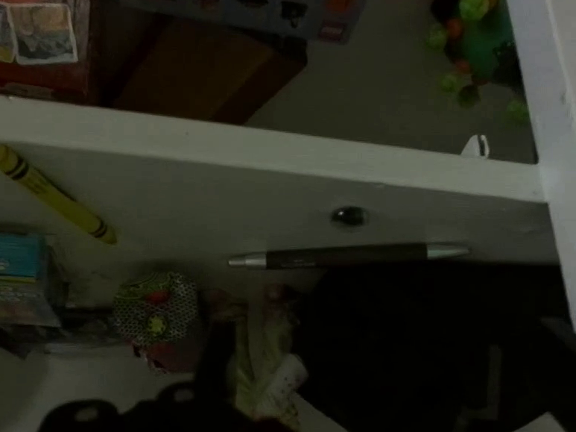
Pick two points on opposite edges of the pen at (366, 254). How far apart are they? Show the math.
Physical size ≈ 13.5 cm
Edge pixels: (228, 263), (469, 248)
Size in the image = sqrt((469 - 228)^2 + (263 - 248)^2) = 241 px
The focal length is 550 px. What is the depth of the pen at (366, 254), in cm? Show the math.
Depth = focal length * physical size / size in the image = 550 * 13.5 / 241 = 30.8 cm
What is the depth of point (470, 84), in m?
0.548
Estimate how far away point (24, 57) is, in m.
0.379
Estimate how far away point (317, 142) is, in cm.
24.2
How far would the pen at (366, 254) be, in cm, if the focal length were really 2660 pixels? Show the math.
Depth = focal length * physical size / size in the image = 2660 * 13.5 / 241 = 149.0 cm
